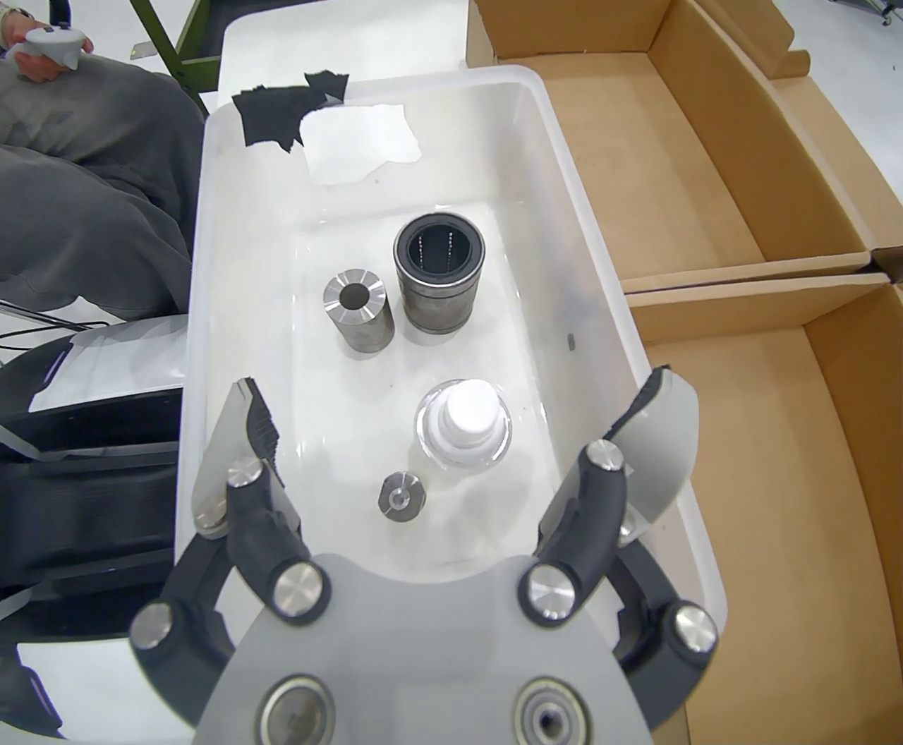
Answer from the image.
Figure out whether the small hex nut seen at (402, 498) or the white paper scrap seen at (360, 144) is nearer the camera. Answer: the small hex nut
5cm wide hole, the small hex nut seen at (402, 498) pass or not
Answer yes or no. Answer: yes
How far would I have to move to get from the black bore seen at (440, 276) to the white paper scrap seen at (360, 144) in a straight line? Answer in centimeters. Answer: 11.7cm
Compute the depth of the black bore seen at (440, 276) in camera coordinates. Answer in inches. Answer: 7.3in
